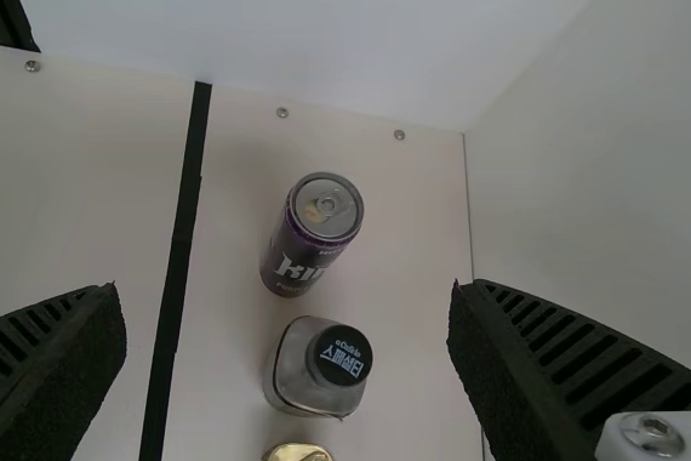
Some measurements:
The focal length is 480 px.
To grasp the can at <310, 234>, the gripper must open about 0.052 m.
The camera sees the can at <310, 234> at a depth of 0.332 m.
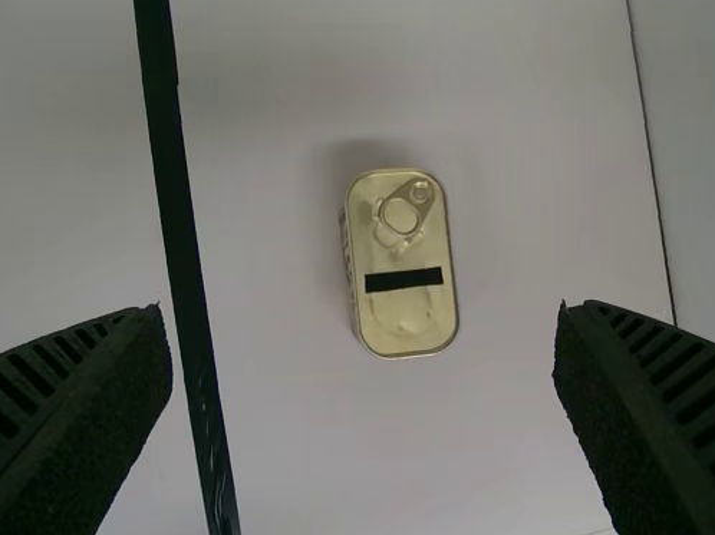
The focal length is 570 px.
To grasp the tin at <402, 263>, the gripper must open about 0.058 m.
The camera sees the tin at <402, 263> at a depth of 0.304 m.
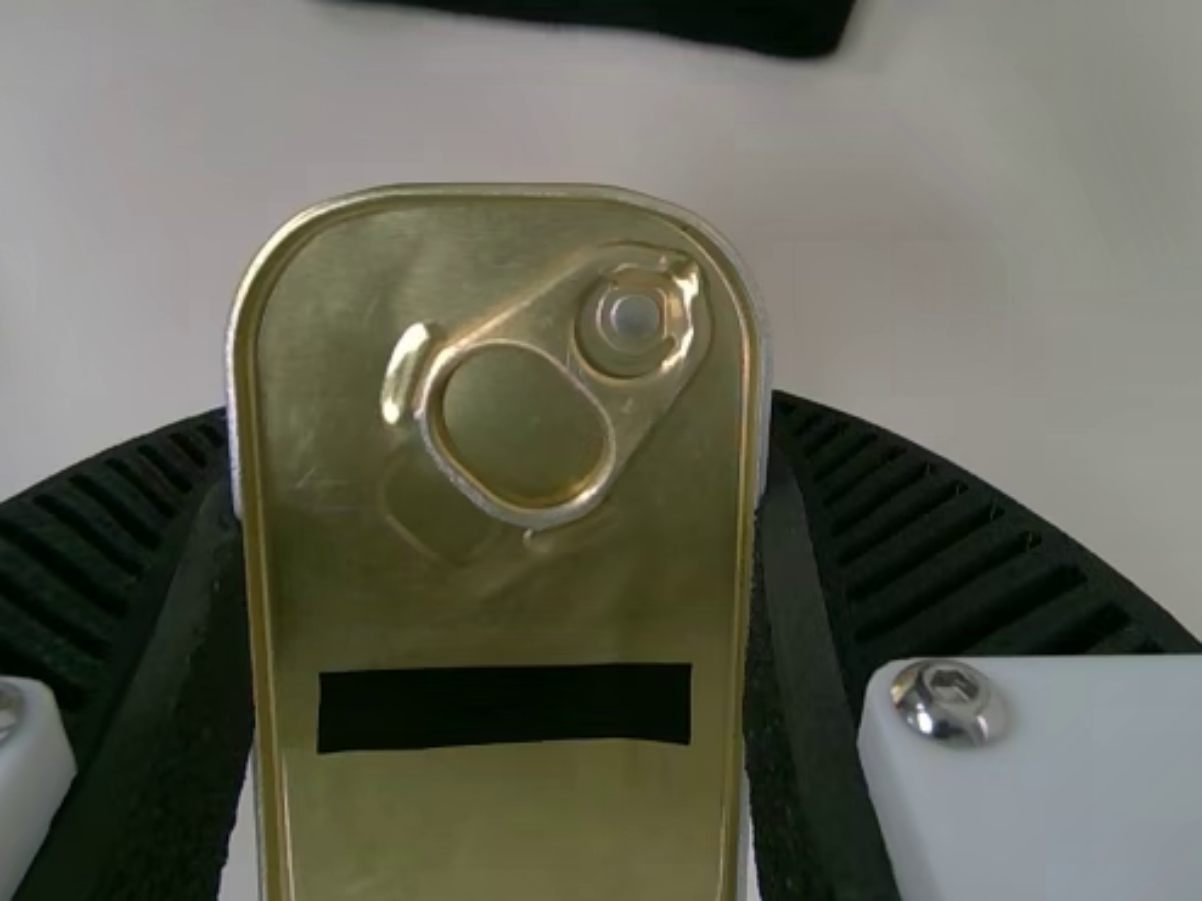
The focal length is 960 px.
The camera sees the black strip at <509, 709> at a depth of 0.099 m.
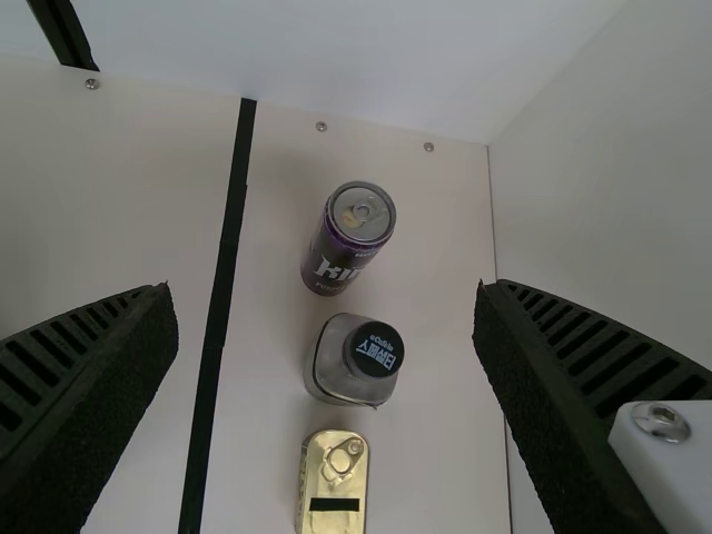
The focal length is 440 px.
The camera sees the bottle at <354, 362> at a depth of 0.287 m.
